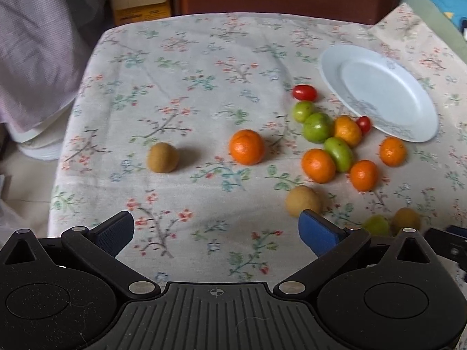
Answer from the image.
the white plate at pixel column 372, row 83/the orange at pixel column 319, row 165 closer to camera: the orange
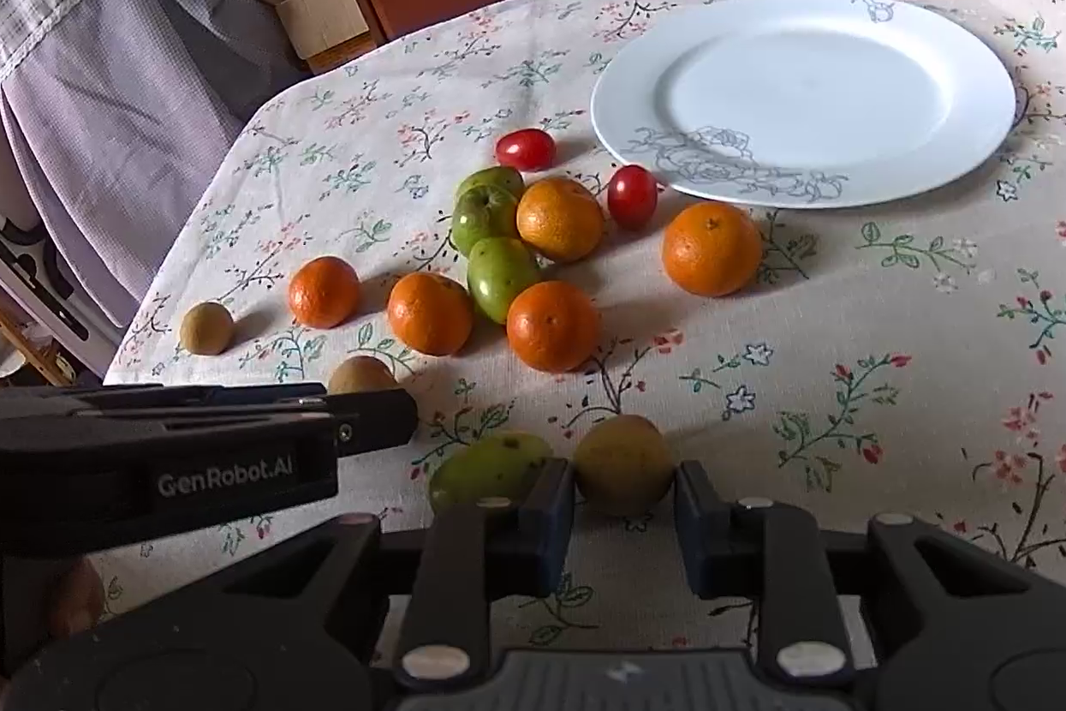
the white plate at pixel column 804, row 98/the green fruit at pixel column 504, row 269 closer to camera: the green fruit
